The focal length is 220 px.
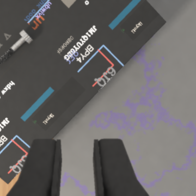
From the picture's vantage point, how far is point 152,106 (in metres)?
0.282

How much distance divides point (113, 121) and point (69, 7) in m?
0.143

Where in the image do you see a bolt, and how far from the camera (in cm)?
[15, 47], 19.0 cm

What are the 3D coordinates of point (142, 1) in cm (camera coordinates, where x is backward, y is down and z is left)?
(-20.8, -8.7, -4.1)

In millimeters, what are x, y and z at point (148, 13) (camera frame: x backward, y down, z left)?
(-210, -78, -46)

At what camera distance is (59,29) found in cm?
20.1

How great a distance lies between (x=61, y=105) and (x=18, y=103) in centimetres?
4.1

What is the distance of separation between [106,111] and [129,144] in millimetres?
53

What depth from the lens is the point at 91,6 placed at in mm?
202

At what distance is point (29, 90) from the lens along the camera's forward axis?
8.07 inches

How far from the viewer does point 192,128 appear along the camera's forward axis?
0.292 metres

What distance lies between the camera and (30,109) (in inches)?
8.17

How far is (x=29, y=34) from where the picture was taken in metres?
0.198

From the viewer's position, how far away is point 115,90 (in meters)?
0.273

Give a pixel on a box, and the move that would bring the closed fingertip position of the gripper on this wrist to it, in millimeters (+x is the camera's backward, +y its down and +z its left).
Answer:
(26, 79), offset (-118, -37, 59)
